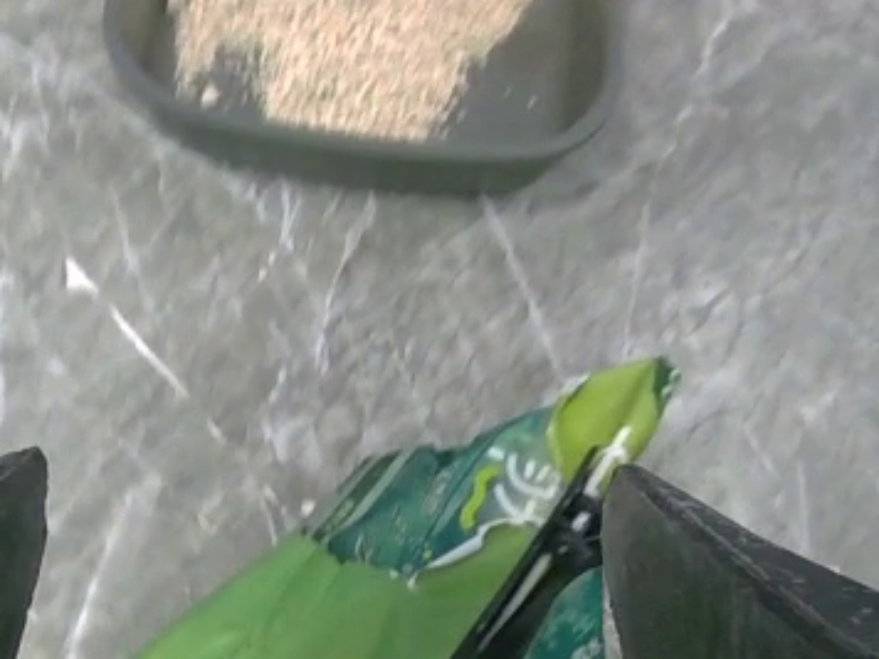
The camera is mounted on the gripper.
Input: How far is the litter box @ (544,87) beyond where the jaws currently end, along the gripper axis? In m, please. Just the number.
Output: 0.385
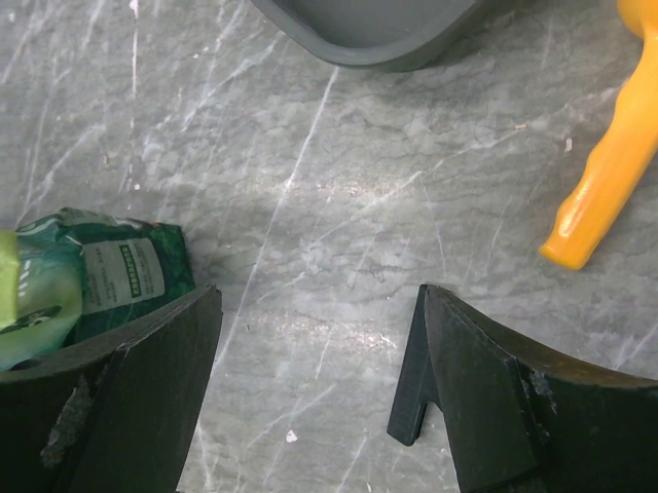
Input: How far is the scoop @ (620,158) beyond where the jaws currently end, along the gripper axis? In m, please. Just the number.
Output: 0.072
